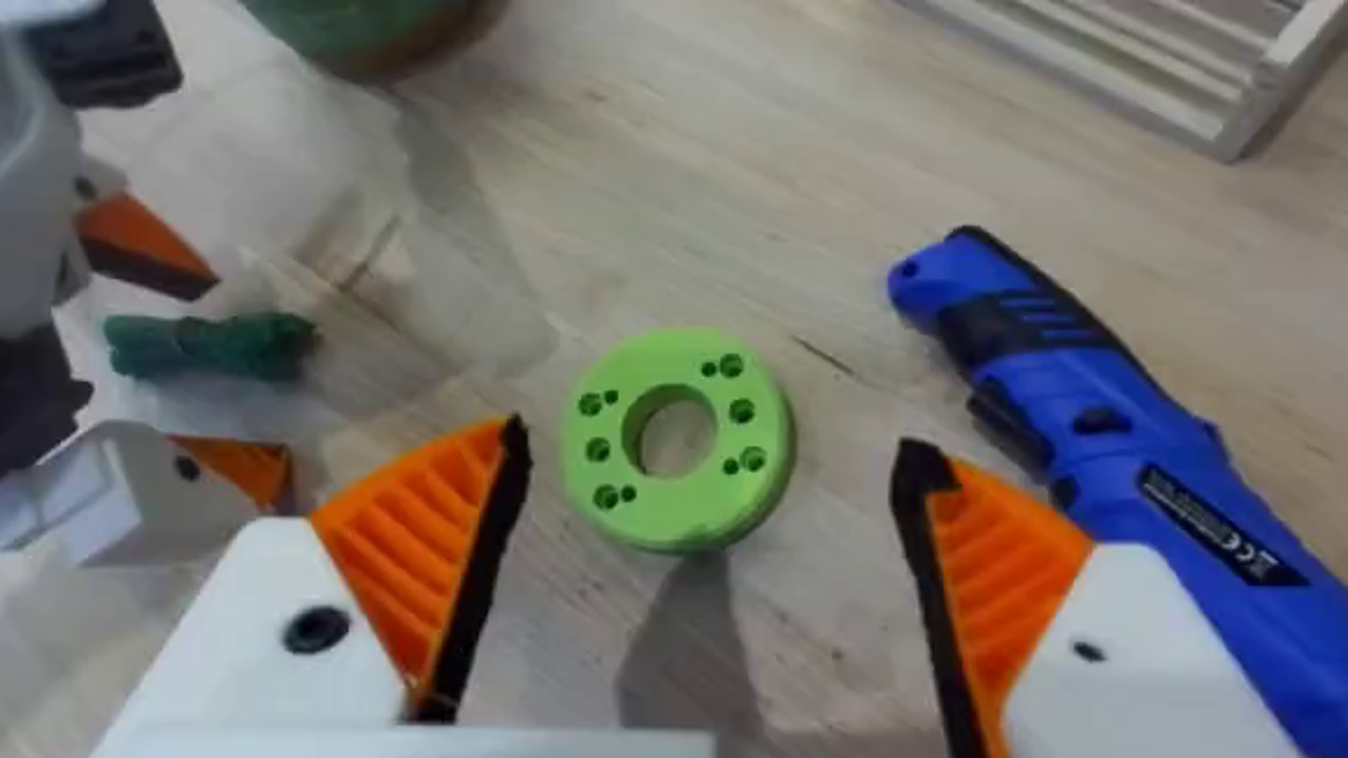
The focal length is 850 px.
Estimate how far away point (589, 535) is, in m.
0.34
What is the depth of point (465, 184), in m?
0.41
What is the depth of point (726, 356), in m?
0.33
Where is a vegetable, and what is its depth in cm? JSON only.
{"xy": [210, 347], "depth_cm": 37.9}
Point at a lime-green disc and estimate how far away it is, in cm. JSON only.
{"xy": [679, 435], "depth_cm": 33.8}
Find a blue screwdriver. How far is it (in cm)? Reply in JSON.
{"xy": [1149, 498], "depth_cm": 25.5}
